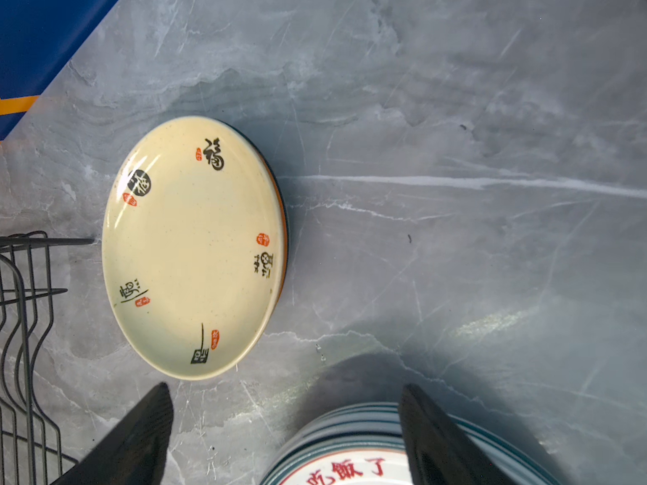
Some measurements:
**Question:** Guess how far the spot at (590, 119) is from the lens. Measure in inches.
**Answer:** 5.9

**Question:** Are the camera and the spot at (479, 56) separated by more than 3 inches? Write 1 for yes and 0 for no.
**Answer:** 1

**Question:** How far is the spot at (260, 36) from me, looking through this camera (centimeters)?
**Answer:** 18.8

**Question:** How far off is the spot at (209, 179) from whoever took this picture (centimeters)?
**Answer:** 17.9

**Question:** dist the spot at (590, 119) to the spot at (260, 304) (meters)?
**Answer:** 0.185

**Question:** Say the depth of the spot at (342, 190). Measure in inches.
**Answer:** 7.1

